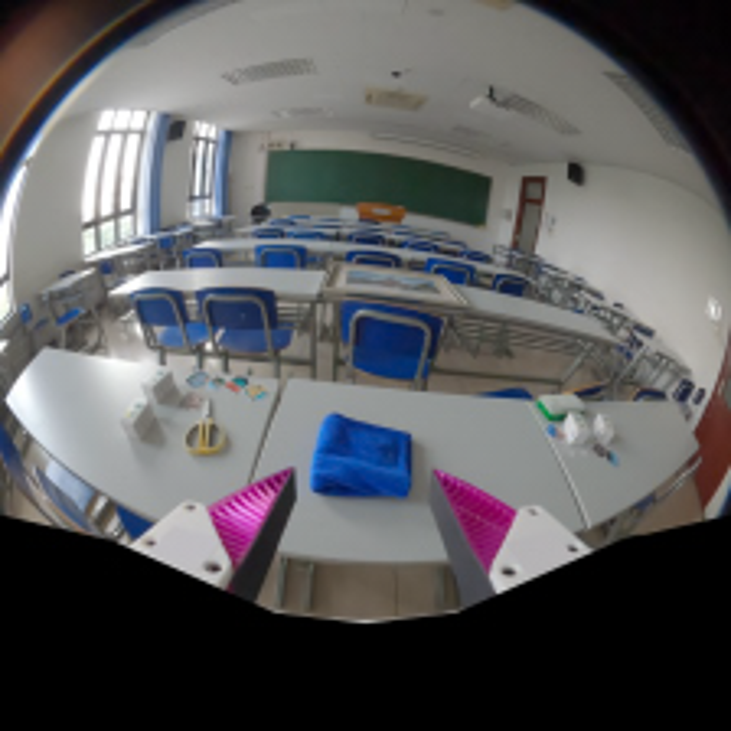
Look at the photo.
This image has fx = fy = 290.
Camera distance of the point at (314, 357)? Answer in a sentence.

From the viewpoint of this photo, the point at (314, 357) is 5.4 feet away.

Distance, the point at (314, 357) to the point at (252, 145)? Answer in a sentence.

From the point at (314, 357) to the point at (252, 145) it is 22.1 feet.

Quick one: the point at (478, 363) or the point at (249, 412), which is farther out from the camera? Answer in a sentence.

Of the two, the point at (249, 412) and the point at (478, 363), the farther is the point at (478, 363).

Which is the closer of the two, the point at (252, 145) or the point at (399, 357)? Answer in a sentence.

Of the point at (252, 145) and the point at (399, 357), the one in front from the camera's view is the point at (399, 357).

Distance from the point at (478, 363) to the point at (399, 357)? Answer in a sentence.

The Euclidean distance from the point at (399, 357) to the point at (478, 363) measures 4.6 feet.

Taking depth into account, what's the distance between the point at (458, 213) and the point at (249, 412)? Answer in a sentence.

The distance of the point at (458, 213) from the point at (249, 412) is about 24.6 feet.

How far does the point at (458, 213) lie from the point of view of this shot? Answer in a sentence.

From the lens, the point at (458, 213) is about 20.8 feet away.

